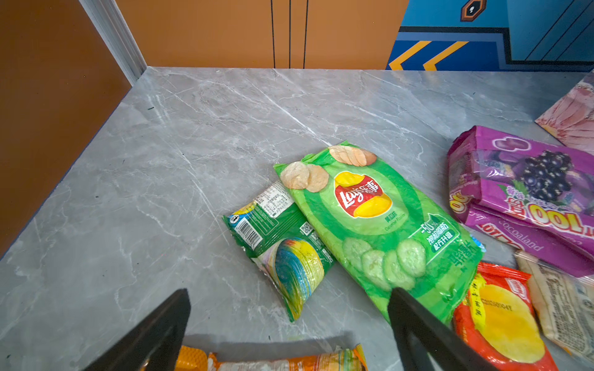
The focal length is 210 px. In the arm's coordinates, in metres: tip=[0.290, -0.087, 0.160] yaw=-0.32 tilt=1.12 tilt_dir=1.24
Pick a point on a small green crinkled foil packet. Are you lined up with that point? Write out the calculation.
Small green crinkled foil packet: at (279, 247)
Spot straight below the gripper: (283, 330)
Error right in the picture ≈ -0.006 m
Error up in the picture ≈ 0.070 m
Picture right, in the arm's axes = (cos(yaw), sin(yaw)) = (cos(-0.32), sin(-0.32)) = (0.949, -0.315)
Picture up, in the arm's axes = (-sin(yaw), cos(yaw)) = (0.315, 0.949)
Move = error right * picture right + error up * picture up = -0.006 * (0.949, -0.315) + 0.070 * (0.315, 0.949) = (0.016, 0.068) m
Goal = tip + move = (0.290, -0.087) + (0.016, 0.068) = (0.306, -0.019) m
Length of the move = sqrt(0.016^2 + 0.068^2) = 0.070 m
Lined up (within 0.02 m)? 0.070 >= 0.02, so no
